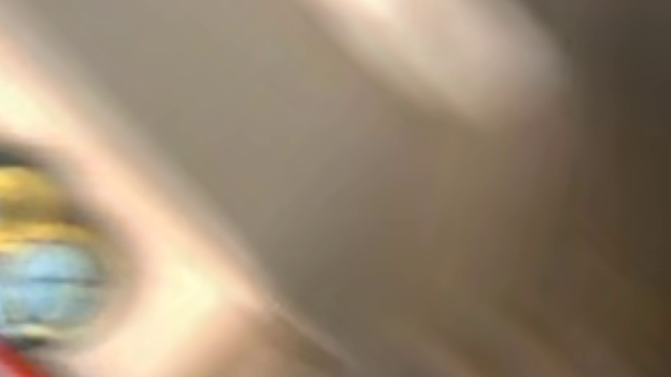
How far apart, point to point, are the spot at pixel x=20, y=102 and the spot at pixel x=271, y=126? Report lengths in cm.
around 8 centimetres
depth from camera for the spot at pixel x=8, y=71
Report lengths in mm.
around 254 millimetres
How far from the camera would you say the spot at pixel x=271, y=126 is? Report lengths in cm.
around 27 centimetres
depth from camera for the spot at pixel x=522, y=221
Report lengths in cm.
around 29 centimetres
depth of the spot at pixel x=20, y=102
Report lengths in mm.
around 255 millimetres
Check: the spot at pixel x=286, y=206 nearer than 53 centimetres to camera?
yes
